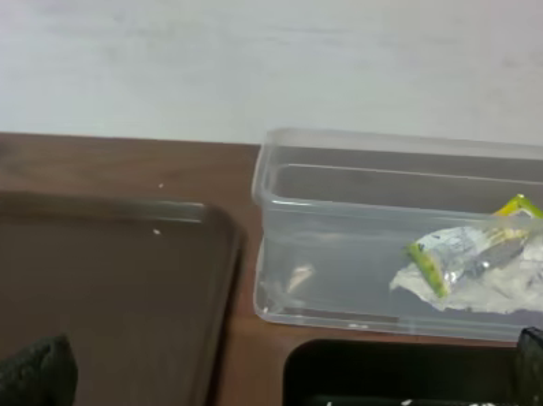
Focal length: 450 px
Measure the sideways offset of the dark brown tray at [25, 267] from the jaws. Report lengths in inches.
Answer:
left: 8.6 inches
Is the gripper going to be short of the dark brown tray even after moving 21 inches in the direction it points?
Answer:
no
